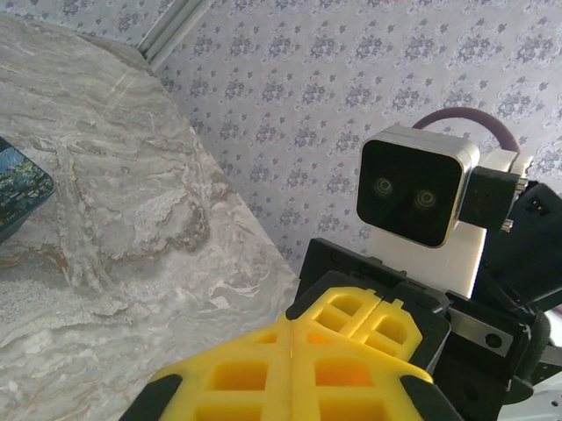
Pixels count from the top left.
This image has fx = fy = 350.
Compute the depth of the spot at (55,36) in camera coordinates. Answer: Around 530 millimeters
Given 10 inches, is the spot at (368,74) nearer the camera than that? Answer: No
